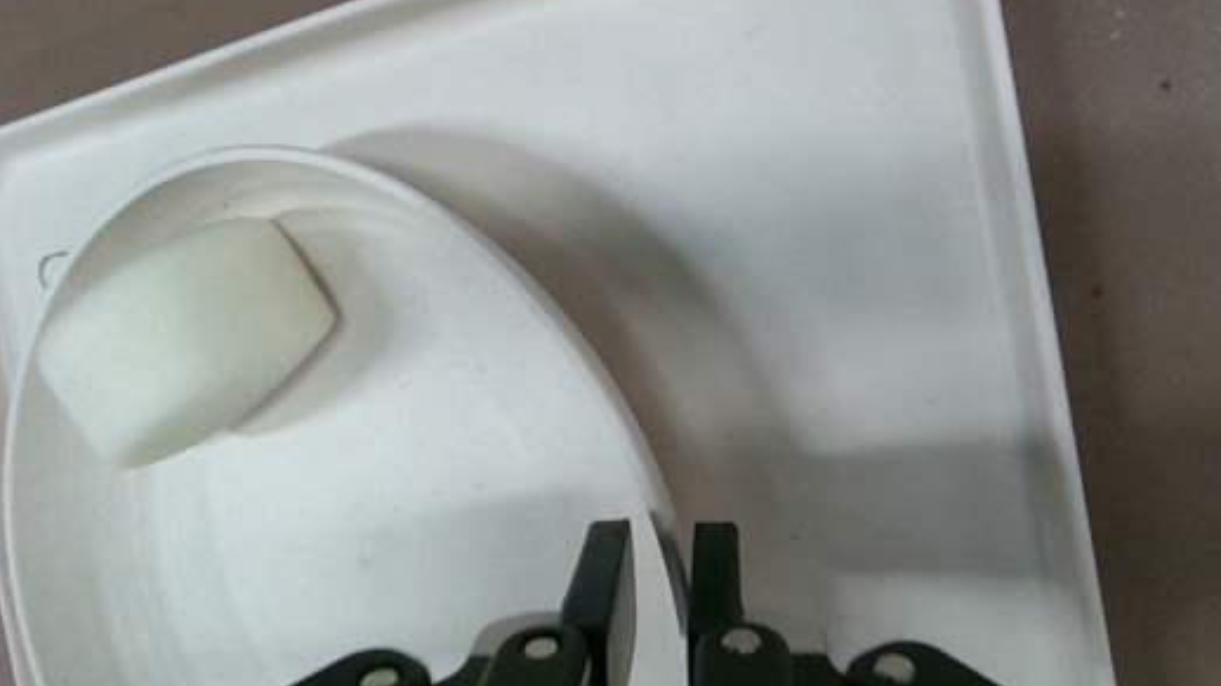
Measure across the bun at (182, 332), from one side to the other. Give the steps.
Physical size ~ 4.1 cm
Edges: (134, 259), (241, 420)
Size in pixels = sqrt((241 - 134)**2 + (420 - 259)**2) = 193 px
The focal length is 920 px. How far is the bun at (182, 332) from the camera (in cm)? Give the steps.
Distance from the camera = focal length * physical size / size in pixels = 920 * 4.1 / 193 = 19.5 cm
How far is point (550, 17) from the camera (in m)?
0.191
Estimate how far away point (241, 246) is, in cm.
19.7
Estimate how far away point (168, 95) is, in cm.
23.2
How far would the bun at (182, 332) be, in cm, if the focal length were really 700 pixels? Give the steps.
Distance from the camera = focal length * physical size / size in pixels = 700 * 4.1 / 193 = 14.9 cm
